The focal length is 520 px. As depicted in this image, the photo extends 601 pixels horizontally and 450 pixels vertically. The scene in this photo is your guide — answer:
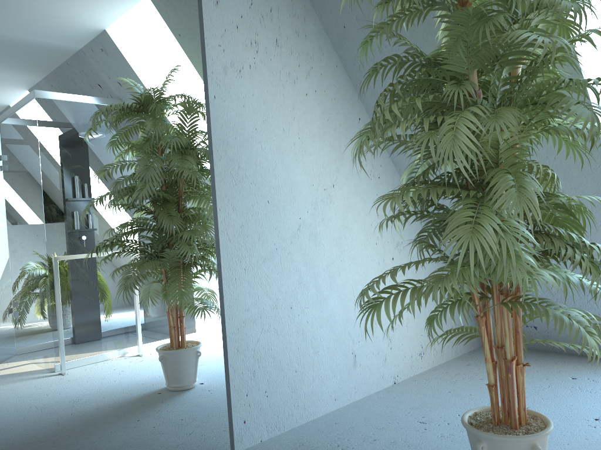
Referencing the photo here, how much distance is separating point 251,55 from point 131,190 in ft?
2.89

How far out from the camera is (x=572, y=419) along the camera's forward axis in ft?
7.65

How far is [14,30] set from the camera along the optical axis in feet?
5.70

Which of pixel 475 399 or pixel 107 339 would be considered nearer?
pixel 107 339

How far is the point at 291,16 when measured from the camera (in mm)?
2597

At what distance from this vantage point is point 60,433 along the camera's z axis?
1.77 m

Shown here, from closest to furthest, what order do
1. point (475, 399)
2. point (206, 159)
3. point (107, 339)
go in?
point (107, 339), point (206, 159), point (475, 399)

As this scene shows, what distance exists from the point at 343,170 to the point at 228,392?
1.28 m

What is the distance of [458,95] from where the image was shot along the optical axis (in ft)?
5.22

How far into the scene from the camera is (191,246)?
7.07ft

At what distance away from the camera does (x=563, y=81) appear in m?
1.49

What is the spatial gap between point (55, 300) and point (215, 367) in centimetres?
72

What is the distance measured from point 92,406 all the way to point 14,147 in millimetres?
934

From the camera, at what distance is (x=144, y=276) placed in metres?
2.01

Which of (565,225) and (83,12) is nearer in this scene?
(565,225)

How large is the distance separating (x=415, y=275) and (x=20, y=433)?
7.40 feet

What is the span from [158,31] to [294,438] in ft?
6.06

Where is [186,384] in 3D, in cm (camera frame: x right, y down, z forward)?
(-46, 65, 211)

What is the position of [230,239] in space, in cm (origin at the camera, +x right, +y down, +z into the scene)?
(-31, 7, 227)

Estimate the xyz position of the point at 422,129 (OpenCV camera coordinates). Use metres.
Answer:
(0.36, -0.28, 1.52)

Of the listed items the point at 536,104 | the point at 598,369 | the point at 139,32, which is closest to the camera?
the point at 536,104

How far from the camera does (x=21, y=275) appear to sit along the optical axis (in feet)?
5.62

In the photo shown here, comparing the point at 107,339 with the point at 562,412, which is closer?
the point at 107,339
